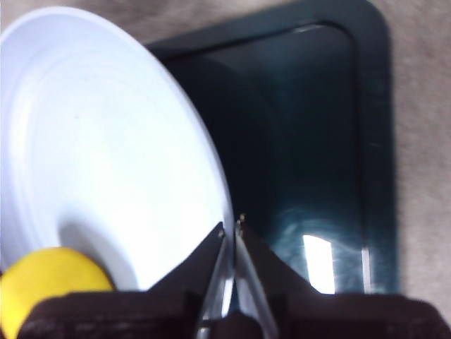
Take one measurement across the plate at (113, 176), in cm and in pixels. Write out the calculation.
True size ≈ 14.2 cm
Opposite edges: (116, 27), (116, 287)
Size in pixels = 287 - 27 = 260 px
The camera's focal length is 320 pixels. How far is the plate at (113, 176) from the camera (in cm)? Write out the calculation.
Depth = focal length * true size / size in pixels = 320 * 14.2 / 260 = 17.5 cm
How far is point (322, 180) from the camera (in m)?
0.144
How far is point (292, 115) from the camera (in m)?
0.146
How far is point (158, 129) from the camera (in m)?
0.151
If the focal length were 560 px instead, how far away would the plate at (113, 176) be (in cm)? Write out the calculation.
Depth = focal length * true size / size in pixels = 560 * 14.2 / 260 = 30.6 cm
